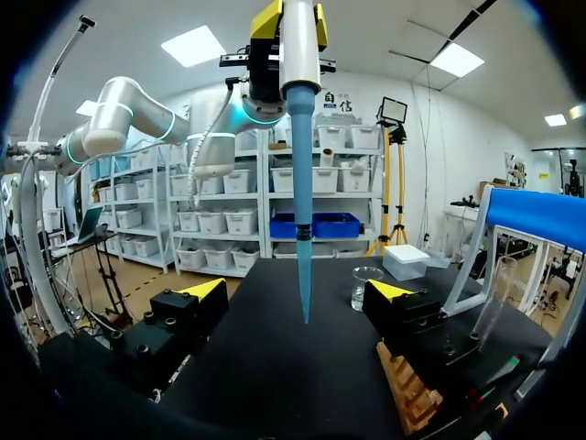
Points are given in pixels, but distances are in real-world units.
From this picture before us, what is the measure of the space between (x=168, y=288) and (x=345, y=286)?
2.02 m

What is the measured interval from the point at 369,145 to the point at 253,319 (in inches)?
70.56

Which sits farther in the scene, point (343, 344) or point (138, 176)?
point (138, 176)

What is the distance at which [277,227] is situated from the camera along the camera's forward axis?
179.6 centimetres

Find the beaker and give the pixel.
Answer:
[357,298]

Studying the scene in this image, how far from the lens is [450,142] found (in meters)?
2.08

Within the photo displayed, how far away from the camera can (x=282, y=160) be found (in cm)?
220.5

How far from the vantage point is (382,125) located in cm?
155.7

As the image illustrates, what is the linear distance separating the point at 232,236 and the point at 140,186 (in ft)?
4.83

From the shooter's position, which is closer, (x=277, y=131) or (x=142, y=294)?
(x=142, y=294)

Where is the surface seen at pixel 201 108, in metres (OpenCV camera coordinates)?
(-0.180, -0.198, 0.294)

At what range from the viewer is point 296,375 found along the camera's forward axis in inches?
8.08

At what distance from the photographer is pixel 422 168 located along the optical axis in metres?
2.16

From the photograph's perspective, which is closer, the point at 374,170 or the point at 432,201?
the point at 374,170

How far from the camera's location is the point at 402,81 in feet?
6.61

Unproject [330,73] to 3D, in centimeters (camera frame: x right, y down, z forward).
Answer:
(45.9, -189.1, 208.8)

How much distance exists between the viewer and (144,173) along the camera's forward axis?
7.601ft

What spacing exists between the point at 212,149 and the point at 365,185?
1.65 meters
